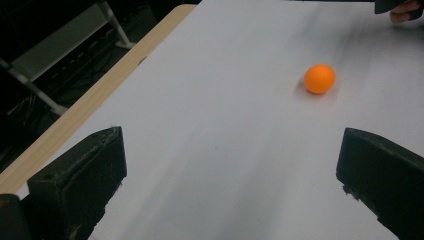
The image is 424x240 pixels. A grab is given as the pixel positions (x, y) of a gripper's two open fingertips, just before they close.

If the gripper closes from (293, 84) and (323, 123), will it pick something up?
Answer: No

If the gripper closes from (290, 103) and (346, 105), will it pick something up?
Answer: No

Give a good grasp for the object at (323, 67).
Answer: [[295, 84], [340, 91]]

